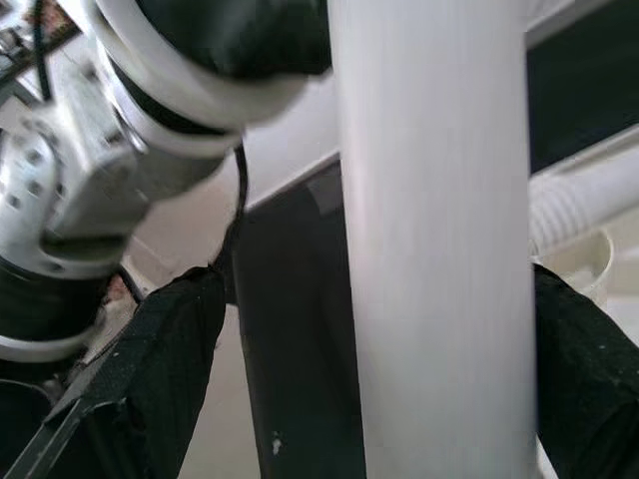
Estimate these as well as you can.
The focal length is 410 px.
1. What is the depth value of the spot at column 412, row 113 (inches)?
2.4 in from the camera.
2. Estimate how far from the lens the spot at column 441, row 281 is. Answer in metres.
That's 0.064 m.
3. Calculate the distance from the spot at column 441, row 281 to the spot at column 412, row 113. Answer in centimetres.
They're about 2.7 cm apart.
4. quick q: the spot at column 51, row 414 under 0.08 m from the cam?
yes
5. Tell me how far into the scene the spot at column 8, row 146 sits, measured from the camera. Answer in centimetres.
14.2 cm.
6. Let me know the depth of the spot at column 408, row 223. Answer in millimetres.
It's roughly 64 mm from the lens.
